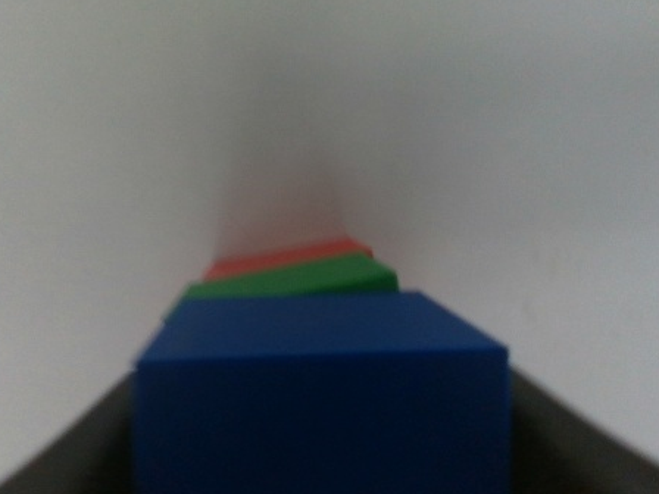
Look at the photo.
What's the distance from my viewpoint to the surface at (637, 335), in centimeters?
25.1 centimeters
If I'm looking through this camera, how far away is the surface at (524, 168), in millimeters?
243 millimeters
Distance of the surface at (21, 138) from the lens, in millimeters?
221 millimeters
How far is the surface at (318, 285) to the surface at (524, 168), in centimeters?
10.2 centimeters
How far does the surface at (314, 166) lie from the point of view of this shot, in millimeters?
235 millimeters
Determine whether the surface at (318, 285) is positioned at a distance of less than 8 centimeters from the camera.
No
